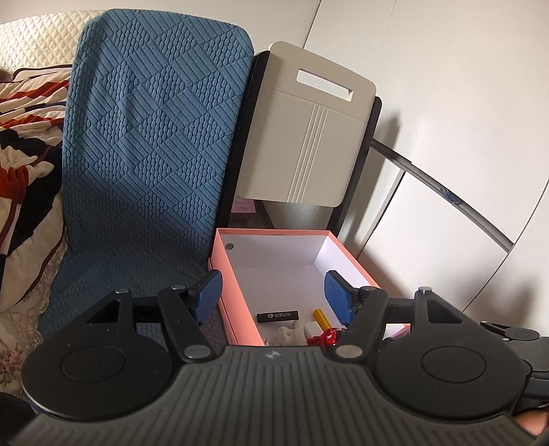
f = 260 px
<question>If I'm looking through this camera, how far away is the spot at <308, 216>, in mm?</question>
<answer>1094 millimetres</answer>
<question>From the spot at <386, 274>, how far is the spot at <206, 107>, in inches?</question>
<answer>24.7 inches</answer>
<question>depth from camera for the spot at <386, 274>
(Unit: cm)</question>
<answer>67.4 centimetres</answer>
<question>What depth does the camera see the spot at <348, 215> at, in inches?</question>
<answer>32.8 inches</answer>
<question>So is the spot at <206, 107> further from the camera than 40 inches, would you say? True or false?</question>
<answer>False</answer>
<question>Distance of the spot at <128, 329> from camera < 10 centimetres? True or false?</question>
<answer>True</answer>
